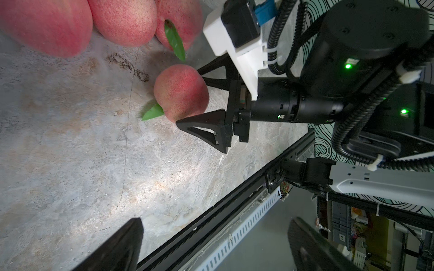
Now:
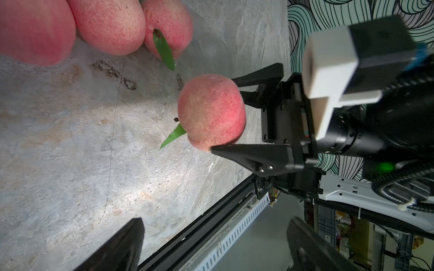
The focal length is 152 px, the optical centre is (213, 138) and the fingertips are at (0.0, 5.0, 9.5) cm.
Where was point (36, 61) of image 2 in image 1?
[59, 52]
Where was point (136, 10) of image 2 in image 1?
[148, 1]
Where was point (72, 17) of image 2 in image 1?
[89, 9]
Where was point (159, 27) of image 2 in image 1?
[170, 17]
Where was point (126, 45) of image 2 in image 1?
[139, 36]
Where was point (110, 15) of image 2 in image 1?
[124, 6]
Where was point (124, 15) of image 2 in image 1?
[137, 6]
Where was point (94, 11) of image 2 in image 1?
[109, 2]
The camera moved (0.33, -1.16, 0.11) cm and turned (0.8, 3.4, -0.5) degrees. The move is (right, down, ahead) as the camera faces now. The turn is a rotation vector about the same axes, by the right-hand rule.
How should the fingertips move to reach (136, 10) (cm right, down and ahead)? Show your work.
Same point in image 1: (148, 1)
Lens distortion: small
With the camera's turn undone = (148, 1) rotated by (-0.8, -3.4, 0.5) degrees = (139, 1)
Disparity in y = 1 − 10 = -9 px, too small to triangulate
Estimated depth ≈ 17.0 cm
Right of the camera ≈ -8.7 cm
Down from the camera ≈ -13.4 cm
Offset = (right, down, depth) − fingertips = (-8.7, -13.4, 17.0) − (0.0, 5.0, 9.5) = (-8.7, -18.4, 7.5) cm
Between the fingers? no
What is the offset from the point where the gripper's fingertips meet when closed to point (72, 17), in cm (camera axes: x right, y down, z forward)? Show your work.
Same point in image 1: (89, 9)
Lens distortion: small
With the camera's turn undone = (89, 9) rotated by (-0.8, -3.4, 0.5) degrees = (76, 5)
Disparity in y = 5 − 17 = -12 px
Pixels from centre = 5 − 138 = -133 px
Depth = (focal length × move down − pixels from centre × move ahead) ÷ disparity = (152 × (-1.16) − (-133) × 0.11) ÷ (-12) = (-176.32 − (-14.63)) ÷ (-12) = -161.69 ÷ (-12) = 13.5 cm
Right of the camera ≈ -12.6 cm
Down from the camera ≈ -10.1 cm
Offset = (right, down, depth) − fingertips = (-12.6, -10.1, 13.5) − (0.0, 5.0, 9.5) = (-12.6, -15.1, 4.0) cm
Between the fingers? no
